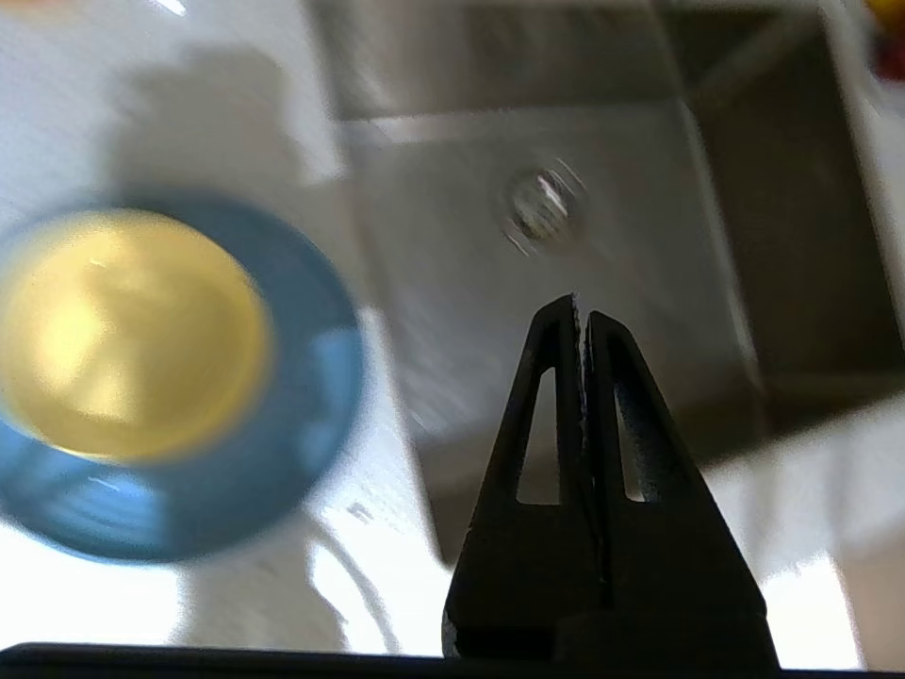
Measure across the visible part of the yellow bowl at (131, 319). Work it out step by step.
Real size ≈ 12.2 cm
Edge pixels: (80, 455), (170, 219)
Apparent size = √((170 - 80)² + (455 - 219)²) = 253 px
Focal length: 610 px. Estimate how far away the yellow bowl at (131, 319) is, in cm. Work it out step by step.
Depth = focal length · real size / apparent size = 610 · 12.2 / 253 = 29.4 cm
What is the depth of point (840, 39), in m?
0.61
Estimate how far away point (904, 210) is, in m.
0.61
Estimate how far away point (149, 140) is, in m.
0.35
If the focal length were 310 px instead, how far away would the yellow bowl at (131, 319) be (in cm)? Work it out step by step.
Depth = focal length · real size / apparent size = 310 · 12.2 / 253 = 14.9 cm
